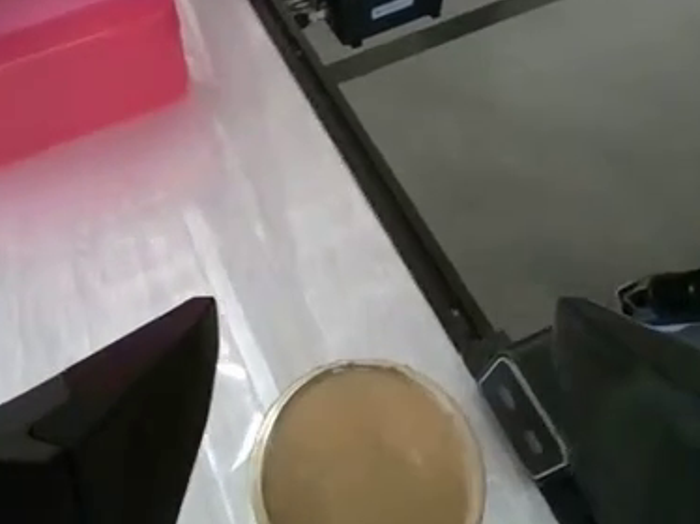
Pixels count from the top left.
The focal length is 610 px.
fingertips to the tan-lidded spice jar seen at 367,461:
61 mm
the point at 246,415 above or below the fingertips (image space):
below
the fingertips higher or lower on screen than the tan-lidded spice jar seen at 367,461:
higher
